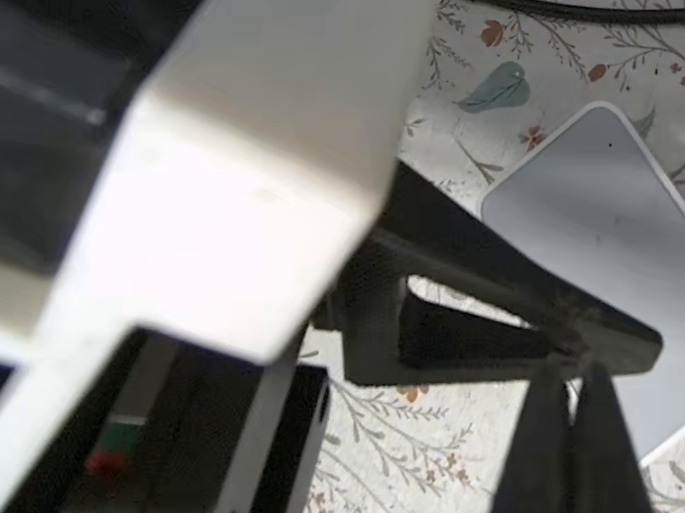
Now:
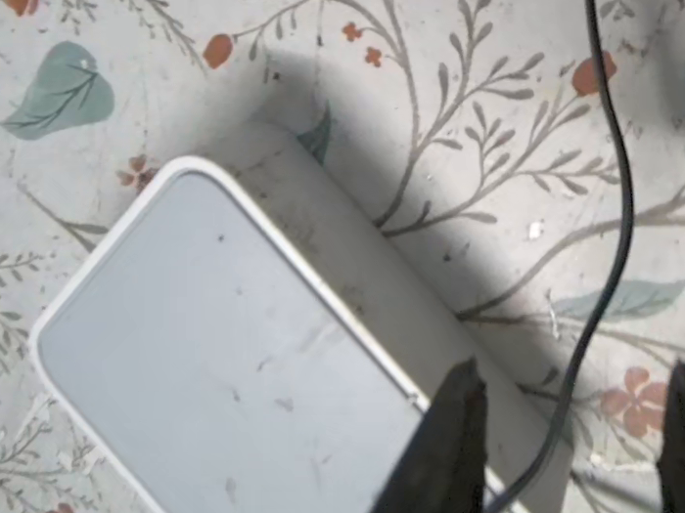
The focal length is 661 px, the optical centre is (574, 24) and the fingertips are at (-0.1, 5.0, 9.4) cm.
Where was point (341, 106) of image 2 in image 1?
[661, 106]
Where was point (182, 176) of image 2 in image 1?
[591, 111]
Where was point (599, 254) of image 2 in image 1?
out of view
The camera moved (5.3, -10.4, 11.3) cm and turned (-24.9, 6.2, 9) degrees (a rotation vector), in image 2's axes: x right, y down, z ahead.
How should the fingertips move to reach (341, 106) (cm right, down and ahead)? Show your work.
In image 1: (661, 106)
Lens distortion: small
With the camera's turn undone = (661, 106) rotated by (24.9, -6.2, -9) degrees = (579, -197)
Disparity in y = -197 - 106 = -303 px
Pixels from centre = -197 - 24 = -221 px
Depth = (focal length × move down - pixels from centre × move ahead) / disparity = (661 × (-10.4) - (-221) × 11.3) / (-303) = (-6874.4 - (-2497.3)) / (-303) = -4377.1 / (-303) = 14.4 cm
Right of the camera = (x - centre x) × depth / focal length = (341 - 574) × 14.4 / 661 = -5.1 cm
Down from the camera = (y - centre y) × depth / focal length = (106 - 24) × 14.4 / 661 = 1.8 cm
Offset = (right, down, depth) - fingertips = (-5.1, 1.8, 14.4) - (-0.1, 5.0, 9.4) = (-5.0, -3.2, 5.0) cm
Would closing now pinch that exact spot? no
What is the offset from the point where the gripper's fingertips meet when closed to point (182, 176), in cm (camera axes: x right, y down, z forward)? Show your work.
In image 1: (591, 111)
Lens distortion: small
With the camera's turn undone = (591, 111) rotated by (24.9, -6.2, -9) degrees = (508, -180)
Disparity in y = -180 - 176 = -356 px
Pixels from centre = -180 - 24 = -204 px
Depth = (focal length × move down - pixels from centre × move ahead) / disparity = (661 × (-10.4) - (-204) × 11.3) / (-356) = (-6874.4 - (-2305.2)) / (-356) = -4569.2 / (-356) = 12.8 cm
Right of the camera = (x - centre x) × depth / focal length = (182 - 574) × 12.8 / 661 = -7.6 cm
Down from the camera = (y - centre y) × depth / focal length = (176 - 24) × 12.8 / 661 = 2.9 cm
Offset = (right, down, depth) - fingertips = (-7.6, 2.9, 12.8) - (-0.1, 5.0, 9.4) = (-7.5, -2.1, 3.4) cm
Would closing now pinch that exact spot? no
